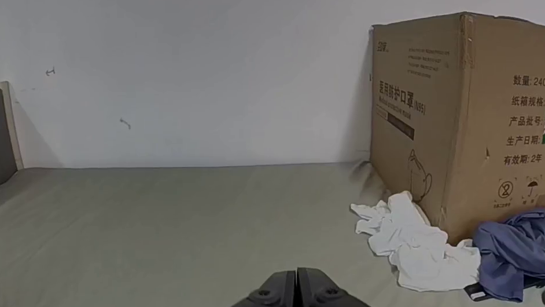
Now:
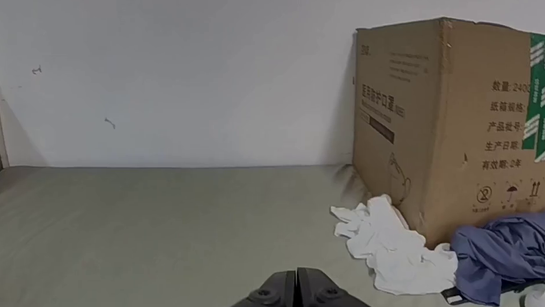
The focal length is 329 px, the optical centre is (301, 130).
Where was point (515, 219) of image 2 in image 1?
[536, 214]
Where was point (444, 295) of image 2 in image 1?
[467, 291]
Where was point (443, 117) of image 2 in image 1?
[465, 112]
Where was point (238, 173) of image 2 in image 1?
[255, 172]
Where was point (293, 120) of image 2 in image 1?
[310, 117]
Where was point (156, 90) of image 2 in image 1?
[172, 90]
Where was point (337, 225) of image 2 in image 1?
[358, 222]
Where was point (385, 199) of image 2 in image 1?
[406, 196]
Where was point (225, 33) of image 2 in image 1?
[241, 31]
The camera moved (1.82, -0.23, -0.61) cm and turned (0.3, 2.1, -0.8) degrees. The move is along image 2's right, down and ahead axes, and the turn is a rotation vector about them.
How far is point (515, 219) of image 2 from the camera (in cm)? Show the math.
Same point in image 1: (536, 214)
Lens distortion: too large to triangulate
Estimated depth ≈ 58.9 cm
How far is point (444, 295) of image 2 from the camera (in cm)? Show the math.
Same point in image 1: (467, 291)
Lens distortion: too large to triangulate
Estimated depth ≈ 52.4 cm
